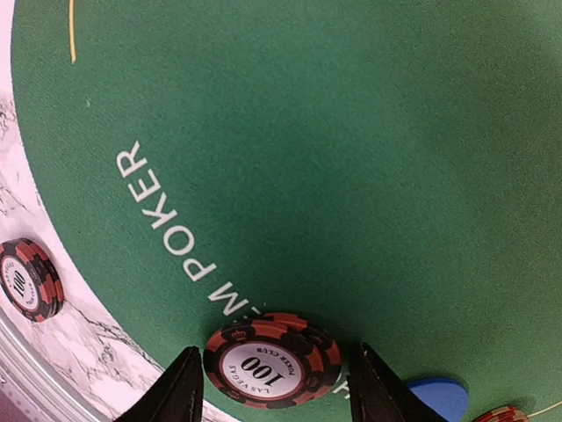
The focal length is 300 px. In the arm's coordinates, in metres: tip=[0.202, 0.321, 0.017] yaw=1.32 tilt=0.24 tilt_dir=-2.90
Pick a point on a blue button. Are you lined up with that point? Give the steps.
Blue button: pixel (437, 396)
Going straight down, the gripper lands at: (277, 362)
Offset right in the picture ≈ 0.063 m
Offset up in the picture ≈ -0.022 m
Picture right, in the arm's axes = (cos(yaw), sin(yaw)) = (cos(1.32), sin(1.32)) = (0.248, 0.969)
Picture up, in the arm's axes = (-sin(yaw), cos(yaw)) = (-0.969, 0.248)
Move = offset right * picture right + offset up * picture up = 0.063 * (0.248, 0.969) + (-0.022) * (-0.969, 0.248) = (0.037, 0.056) m
Goal = tip + move = (0.202, 0.321) + (0.037, 0.056) = (0.239, 0.377) m
Distance to move = sqrt(0.037^2 + 0.056^2) = 0.067 m
Lined up (within 0.02 m)? 0.067 >= 0.02, so no
